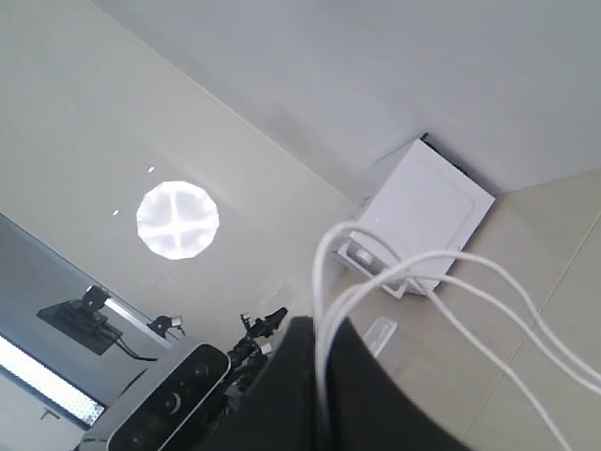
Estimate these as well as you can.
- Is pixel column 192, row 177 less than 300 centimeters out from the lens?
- yep
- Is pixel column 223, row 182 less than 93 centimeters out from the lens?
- nope
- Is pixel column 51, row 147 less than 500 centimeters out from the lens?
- yep
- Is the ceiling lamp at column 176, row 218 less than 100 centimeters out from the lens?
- nope
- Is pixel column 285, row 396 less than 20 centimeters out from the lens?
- yep
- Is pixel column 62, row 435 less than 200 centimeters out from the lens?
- nope
